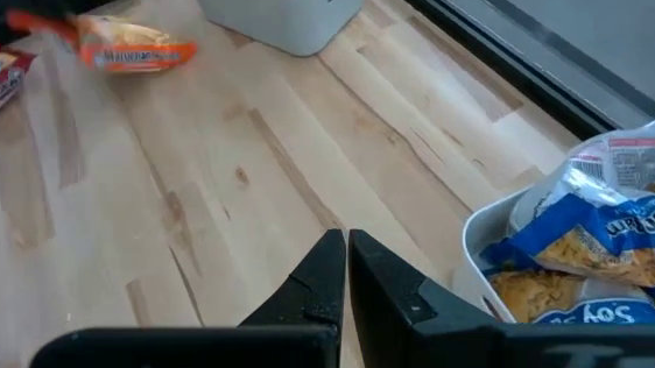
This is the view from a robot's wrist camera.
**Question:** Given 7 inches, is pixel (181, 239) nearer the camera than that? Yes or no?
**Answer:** No

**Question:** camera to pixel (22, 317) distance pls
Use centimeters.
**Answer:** Roughly 29.6 centimeters.

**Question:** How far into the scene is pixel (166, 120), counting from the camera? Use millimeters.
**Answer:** About 394 millimeters from the camera.

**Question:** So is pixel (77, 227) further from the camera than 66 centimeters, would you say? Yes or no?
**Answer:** No

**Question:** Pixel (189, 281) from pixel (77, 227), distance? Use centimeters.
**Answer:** About 12.6 centimeters.

